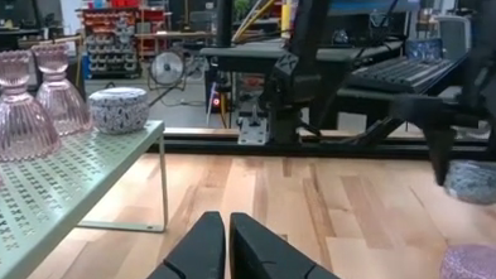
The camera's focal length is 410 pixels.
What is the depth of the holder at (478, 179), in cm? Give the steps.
Real size ≈ 4.9 cm
Edges: (476, 203), (479, 162)
Size in the image = √((479 - 476)² + (203 - 162)²) = 41 px
Distance from the camera = focal length × real size / size in the image = 410 × 4.9 / 41 = 49.0 cm
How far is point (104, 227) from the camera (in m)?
0.544
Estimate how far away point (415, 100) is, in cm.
45.8
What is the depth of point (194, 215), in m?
0.568
